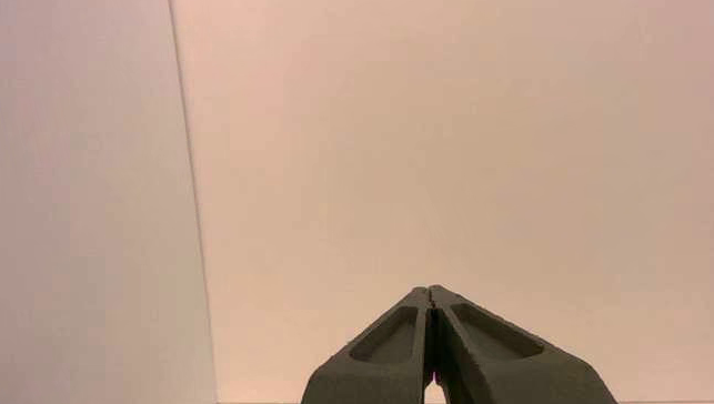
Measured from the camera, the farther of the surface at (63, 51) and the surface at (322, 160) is the surface at (322, 160).
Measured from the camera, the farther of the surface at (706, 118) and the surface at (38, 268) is the surface at (706, 118).
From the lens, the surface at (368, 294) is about 56 cm away.
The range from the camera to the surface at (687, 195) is 50 cm.
